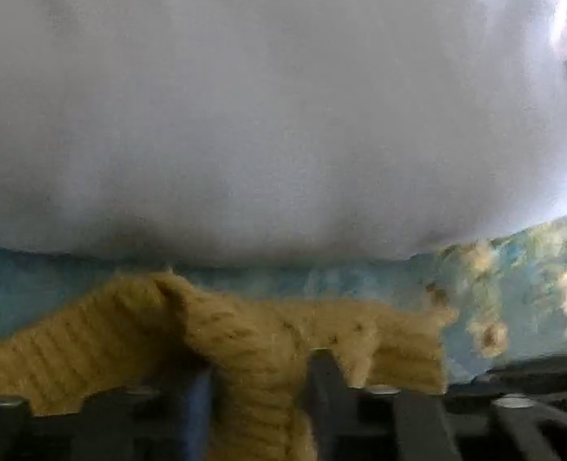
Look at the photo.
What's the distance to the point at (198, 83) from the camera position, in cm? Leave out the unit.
17.9

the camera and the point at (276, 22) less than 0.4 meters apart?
Yes

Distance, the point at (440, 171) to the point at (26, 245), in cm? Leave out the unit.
18.9

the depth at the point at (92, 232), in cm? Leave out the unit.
15.8

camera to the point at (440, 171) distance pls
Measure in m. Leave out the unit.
0.274

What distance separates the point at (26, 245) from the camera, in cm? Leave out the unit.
15.0

